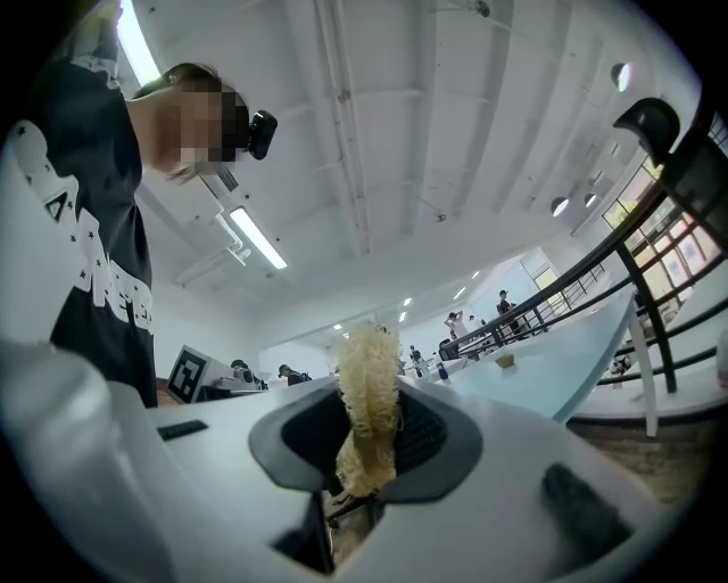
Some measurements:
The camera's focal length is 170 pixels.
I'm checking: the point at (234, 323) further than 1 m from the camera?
Yes
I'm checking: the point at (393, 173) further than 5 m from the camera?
No
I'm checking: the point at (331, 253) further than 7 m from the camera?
No
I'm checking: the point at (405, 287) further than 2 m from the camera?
Yes
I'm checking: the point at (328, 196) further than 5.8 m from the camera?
No
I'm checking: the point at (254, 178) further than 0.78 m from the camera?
Yes
